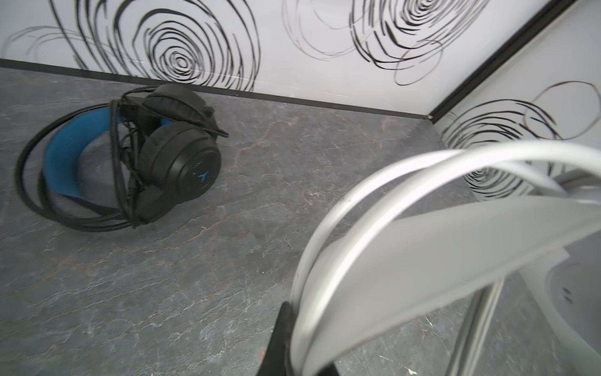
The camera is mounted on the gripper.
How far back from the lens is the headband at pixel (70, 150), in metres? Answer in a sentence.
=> Seen from the camera, the headband at pixel (70, 150) lies at a depth of 0.270 m.
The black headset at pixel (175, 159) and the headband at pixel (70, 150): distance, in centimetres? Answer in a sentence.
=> The Euclidean distance from the black headset at pixel (175, 159) to the headband at pixel (70, 150) measures 15.5 cm.
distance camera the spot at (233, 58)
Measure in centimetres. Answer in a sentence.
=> In camera coordinates, the spot at (233, 58) has a depth of 42.9 cm.
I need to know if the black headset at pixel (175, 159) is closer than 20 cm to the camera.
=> No
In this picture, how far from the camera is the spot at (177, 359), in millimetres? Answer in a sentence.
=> From where the picture was taken, the spot at (177, 359) is about 238 mm away.
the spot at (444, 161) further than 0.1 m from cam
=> No
